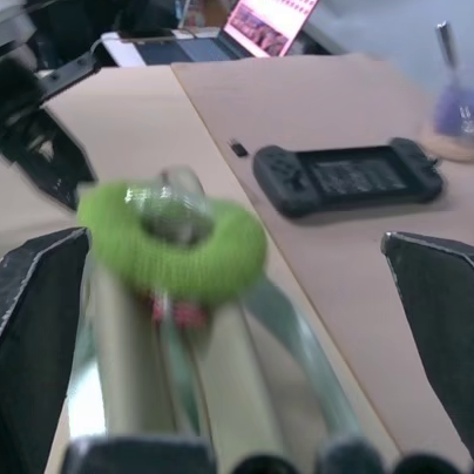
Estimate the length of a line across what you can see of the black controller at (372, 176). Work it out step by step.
Physical size ≈ 19.8 cm
Edges: (260, 183), (438, 173)
Size in the image = √((438 − 260)² + (183 − 173)²) = 178 px
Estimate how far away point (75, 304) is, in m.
0.09
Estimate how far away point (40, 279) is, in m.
0.07
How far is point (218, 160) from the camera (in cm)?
54.5
